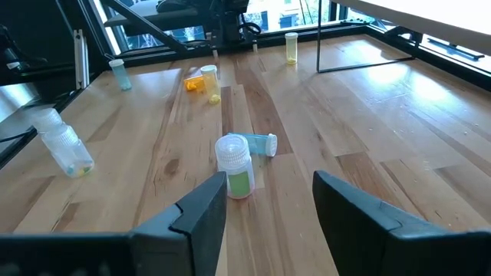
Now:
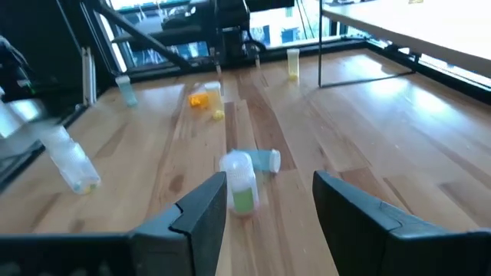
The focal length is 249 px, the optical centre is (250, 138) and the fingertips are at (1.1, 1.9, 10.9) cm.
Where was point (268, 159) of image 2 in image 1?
[265, 143]
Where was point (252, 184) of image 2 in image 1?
[248, 168]
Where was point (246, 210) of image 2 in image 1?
[243, 194]
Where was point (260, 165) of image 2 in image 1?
[256, 149]
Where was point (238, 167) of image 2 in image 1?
[235, 151]
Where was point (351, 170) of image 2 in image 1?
[348, 154]
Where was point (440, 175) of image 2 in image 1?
[437, 160]
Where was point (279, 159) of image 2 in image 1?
[276, 143]
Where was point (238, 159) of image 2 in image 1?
[235, 143]
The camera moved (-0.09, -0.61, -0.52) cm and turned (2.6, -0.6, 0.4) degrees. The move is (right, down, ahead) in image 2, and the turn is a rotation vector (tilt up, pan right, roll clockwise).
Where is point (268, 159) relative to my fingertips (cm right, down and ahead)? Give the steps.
Match in image 1: (265, 143)
Lens distortion: small
Without the rotation = (265, 143) rotated by (-2.6, 0.6, -0.4) degrees = (268, 154)
Disparity in y = 154 - 159 = -5 px, too small to triangulate
Depth ~ 30.2 cm
Right of the camera ~ 2.3 cm
Down from the camera ~ 2.4 cm
Offset = (right, down, depth) - fingertips = (2.3, 2.4, 30.2) - (1.1, 1.9, 10.9) = (1.2, 0.5, 19.3) cm
Would the fingertips close on that exact spot? no
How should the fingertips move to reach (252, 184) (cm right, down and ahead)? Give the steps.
Match in image 1: (248, 168)
Lens distortion: small
Without the rotation = (248, 168) rotated by (-2.6, 0.6, -0.4) degrees = (251, 180)
Disparity in y = 180 - 184 = -4 px, too small to triangulate
Depth ~ 24.6 cm
Right of the camera = (x - centre x) * depth / focal length = (252 - 250) * 24.6 / 249 = 0.2 cm
Down from the camera = (y - centre y) * depth / focal length = (184 - 138) * 24.6 / 249 = 4.5 cm
Offset = (right, down, depth) - fingertips = (0.2, 4.5, 24.6) - (1.1, 1.9, 10.9) = (-0.9, 2.6, 13.7) cm
Would the fingertips close on that exact spot? no
